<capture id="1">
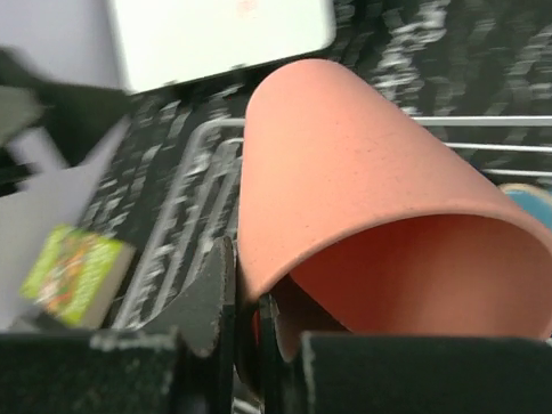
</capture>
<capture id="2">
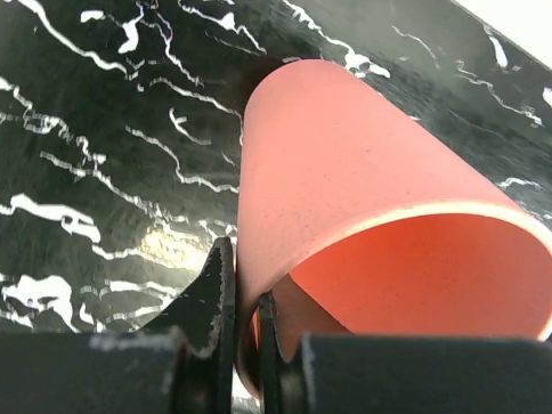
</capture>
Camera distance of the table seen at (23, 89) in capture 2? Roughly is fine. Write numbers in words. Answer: Twenty-two centimetres
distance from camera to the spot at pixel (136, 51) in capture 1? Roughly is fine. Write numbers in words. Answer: Seventy-seven centimetres
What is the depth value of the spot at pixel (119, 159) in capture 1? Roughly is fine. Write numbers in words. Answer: Seventy-nine centimetres
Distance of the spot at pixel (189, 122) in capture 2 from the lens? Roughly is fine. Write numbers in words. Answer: Twenty-four centimetres
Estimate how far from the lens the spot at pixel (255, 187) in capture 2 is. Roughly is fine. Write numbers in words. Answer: Thirteen centimetres
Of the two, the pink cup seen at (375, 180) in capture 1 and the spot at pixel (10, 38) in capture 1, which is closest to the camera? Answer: The pink cup seen at (375, 180) in capture 1
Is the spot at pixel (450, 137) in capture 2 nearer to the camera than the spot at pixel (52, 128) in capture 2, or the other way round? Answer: The spot at pixel (52, 128) in capture 2
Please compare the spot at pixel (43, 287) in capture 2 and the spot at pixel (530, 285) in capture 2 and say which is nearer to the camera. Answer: The spot at pixel (530, 285) in capture 2
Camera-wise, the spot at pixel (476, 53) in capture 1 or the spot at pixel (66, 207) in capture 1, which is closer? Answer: The spot at pixel (476, 53) in capture 1
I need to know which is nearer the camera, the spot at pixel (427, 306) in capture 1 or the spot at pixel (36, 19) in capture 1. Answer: The spot at pixel (427, 306) in capture 1
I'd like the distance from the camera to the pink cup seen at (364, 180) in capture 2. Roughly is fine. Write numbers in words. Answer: Ten centimetres
